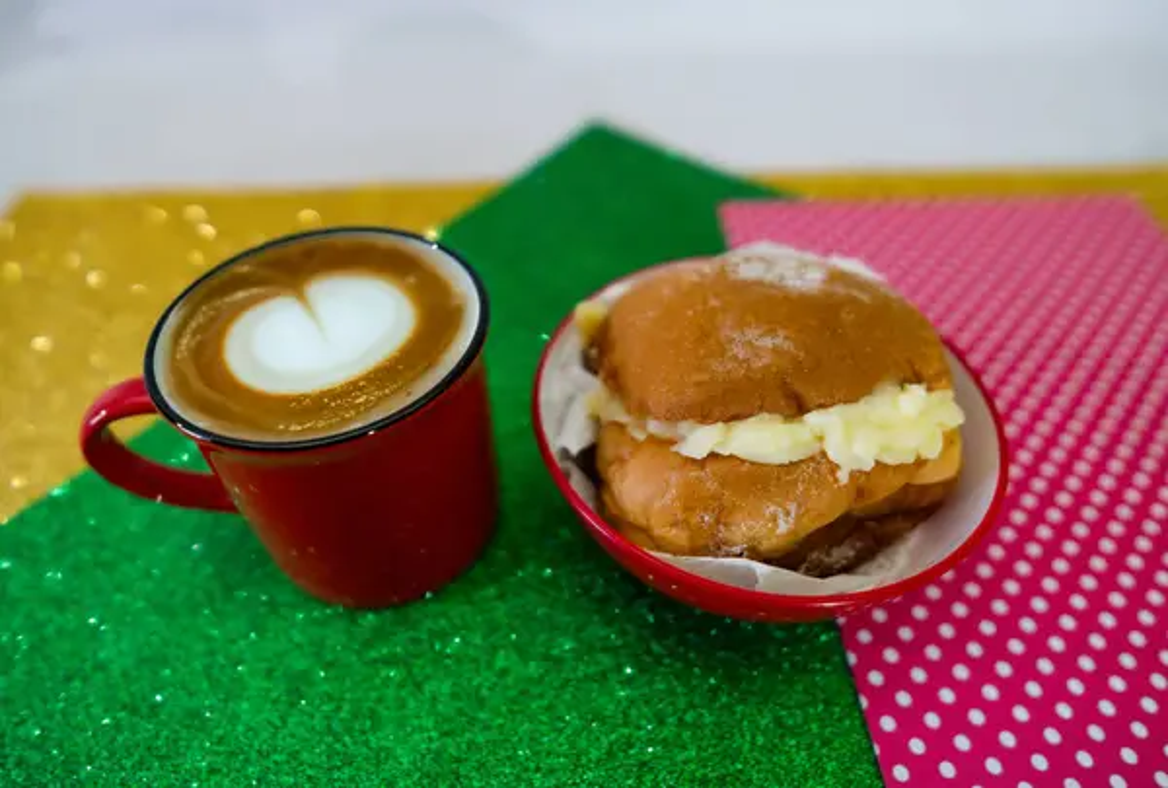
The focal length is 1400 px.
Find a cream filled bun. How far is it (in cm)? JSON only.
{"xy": [771, 411], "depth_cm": 34.9}
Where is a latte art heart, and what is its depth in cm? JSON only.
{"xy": [320, 335], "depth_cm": 36.1}
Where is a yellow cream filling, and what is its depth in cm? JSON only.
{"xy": [814, 430], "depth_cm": 34.6}
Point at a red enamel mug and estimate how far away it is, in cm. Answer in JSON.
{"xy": [333, 481], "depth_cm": 33.8}
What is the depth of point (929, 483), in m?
0.358
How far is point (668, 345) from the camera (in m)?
0.362
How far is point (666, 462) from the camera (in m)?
0.348
